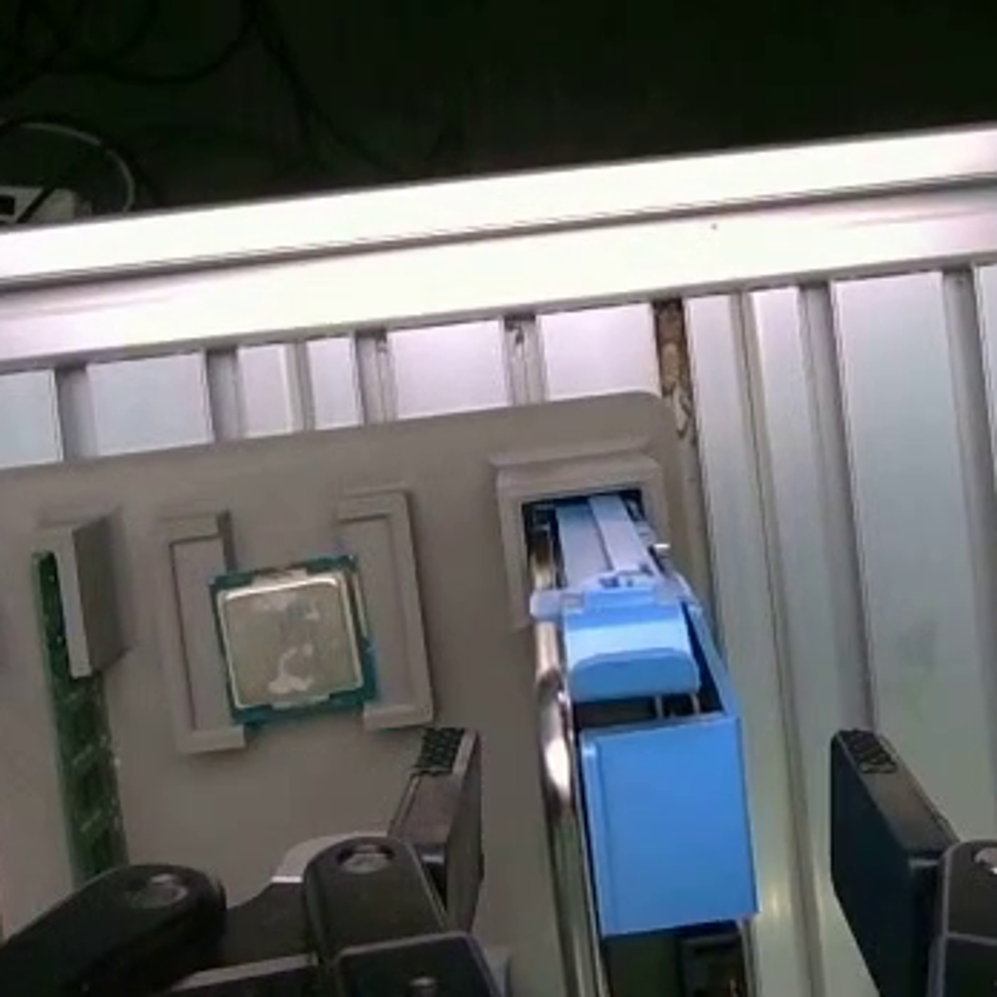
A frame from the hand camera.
| width across the processor chip | 0.036 m |
| nearer item, the disk vs the grey holder | the disk |
